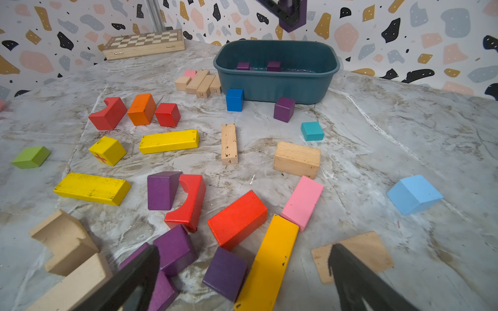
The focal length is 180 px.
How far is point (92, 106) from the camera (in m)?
0.384
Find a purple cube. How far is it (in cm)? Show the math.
Position in the image: (227, 270)
Opposite edges: (209, 265), (242, 282)
Apparent size = √((242 - 209)² + (282 - 265)²) = 37 px
Actual size ≈ 3.2 cm
Depth = focal length · actual size / apparent size = 180 · 3.2 / 37 = 15.6 cm
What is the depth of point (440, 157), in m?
0.260
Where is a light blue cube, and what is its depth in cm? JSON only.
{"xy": [412, 195], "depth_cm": 19.1}
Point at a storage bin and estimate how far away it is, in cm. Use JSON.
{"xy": [308, 58], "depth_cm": 42.0}
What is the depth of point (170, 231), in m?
0.177
